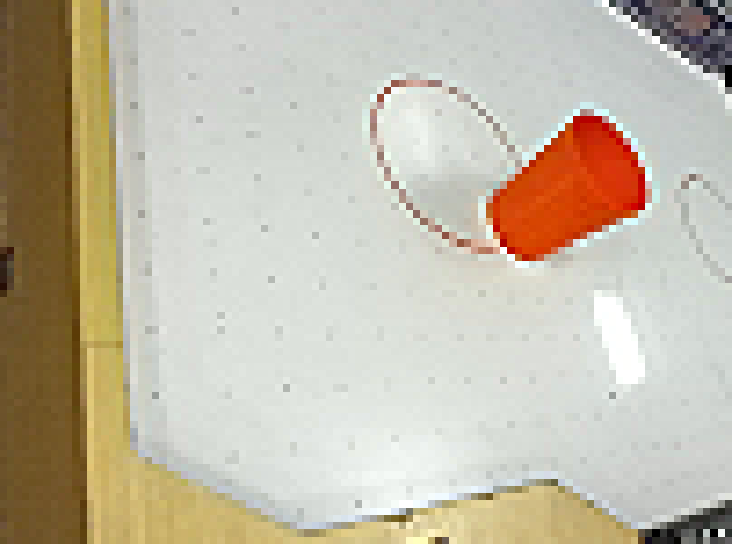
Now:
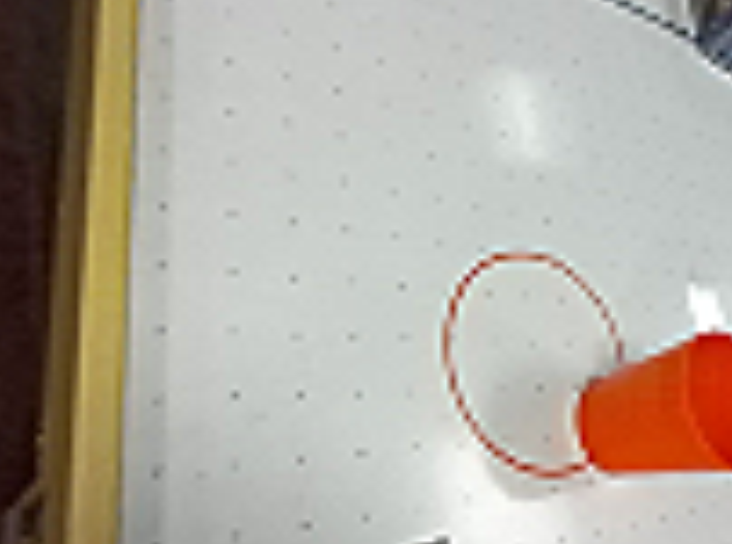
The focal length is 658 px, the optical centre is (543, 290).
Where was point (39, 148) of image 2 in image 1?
out of view
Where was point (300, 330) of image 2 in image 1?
[249, 87]
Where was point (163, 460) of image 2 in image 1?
[141, 149]
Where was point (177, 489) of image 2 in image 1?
[155, 173]
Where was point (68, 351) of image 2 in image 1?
[58, 44]
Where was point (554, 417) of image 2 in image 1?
[469, 205]
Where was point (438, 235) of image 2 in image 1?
[360, 50]
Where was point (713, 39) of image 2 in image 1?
out of view
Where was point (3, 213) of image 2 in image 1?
out of view
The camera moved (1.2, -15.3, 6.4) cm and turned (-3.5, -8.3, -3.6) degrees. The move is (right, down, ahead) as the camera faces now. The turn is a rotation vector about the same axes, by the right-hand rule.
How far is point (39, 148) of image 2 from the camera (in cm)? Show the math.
In image 1: out of view, so can't triangulate
Estimated depth ~ 93.4 cm
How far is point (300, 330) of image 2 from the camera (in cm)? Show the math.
In image 1: (249, 87)
Lens distortion: small
With the camera's turn undone = (249, 87) rotated by (3.5, 8.3, 3.6) degrees = (366, 39)
Shift in y = 39 - 330 = -291 px
Pixels from centre = 39 - 290 = -251 px
Depth = (focal length * move down - pixels from centre * move ahead) / shift = (658 * (-15.3) - (-251) * 6.4) / (-291) = (-10067.4 - (-1606.4)) / (-291) = -8461 / (-291) = 29.1 cm
